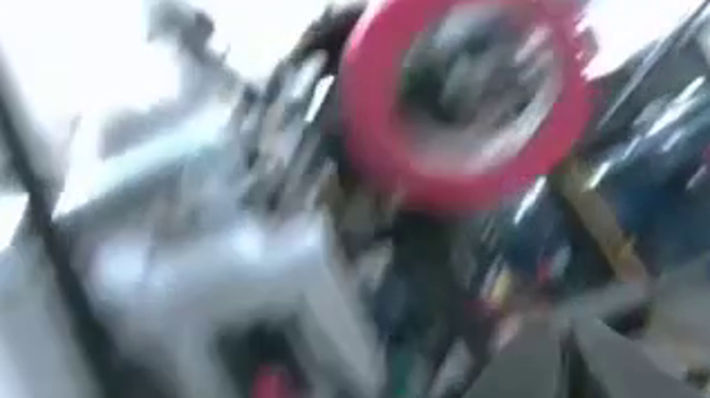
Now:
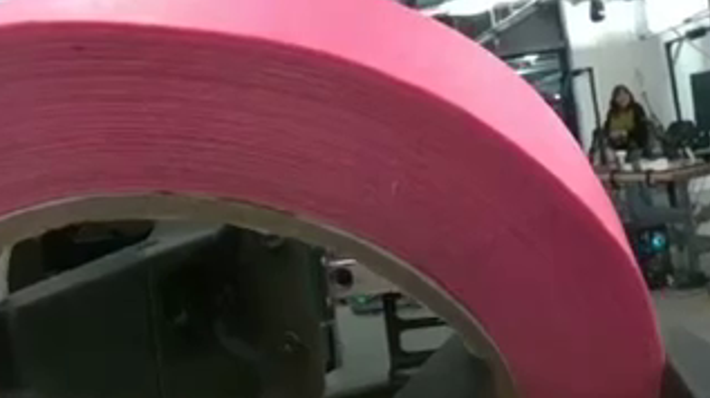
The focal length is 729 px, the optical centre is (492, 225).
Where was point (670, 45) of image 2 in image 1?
out of view
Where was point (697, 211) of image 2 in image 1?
out of view
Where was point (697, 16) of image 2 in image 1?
out of view
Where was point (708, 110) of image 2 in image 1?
out of view
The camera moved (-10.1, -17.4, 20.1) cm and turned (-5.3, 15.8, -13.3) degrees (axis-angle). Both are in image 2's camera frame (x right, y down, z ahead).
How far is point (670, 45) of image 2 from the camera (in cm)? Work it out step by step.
Same point in image 1: out of view, so can't triangulate
Depth ≈ 545.6 cm
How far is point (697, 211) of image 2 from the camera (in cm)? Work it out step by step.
Same point in image 1: out of view, so can't triangulate
Depth ≈ 528.8 cm
